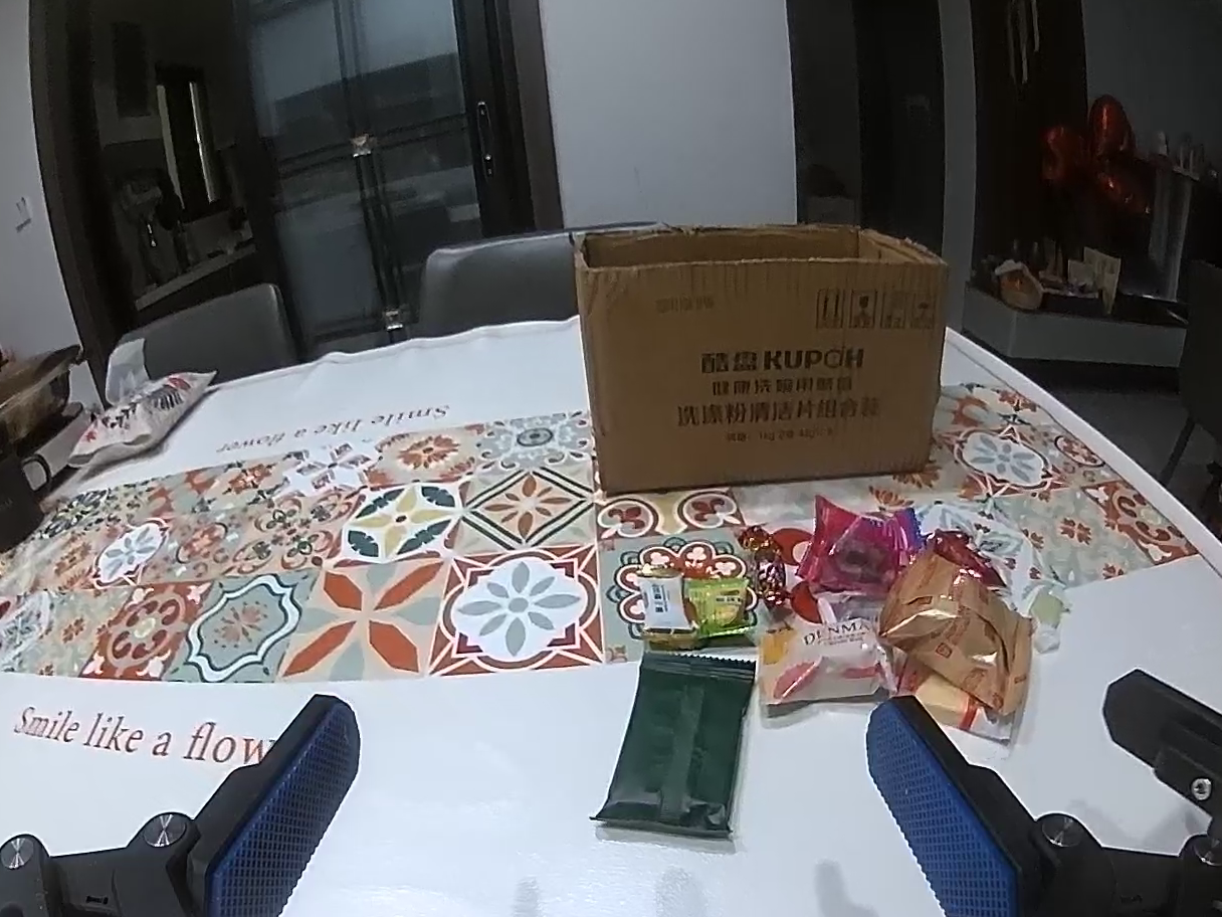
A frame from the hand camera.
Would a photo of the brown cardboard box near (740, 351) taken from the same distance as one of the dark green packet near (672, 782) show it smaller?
no
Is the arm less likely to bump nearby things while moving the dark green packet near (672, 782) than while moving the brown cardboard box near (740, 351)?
yes
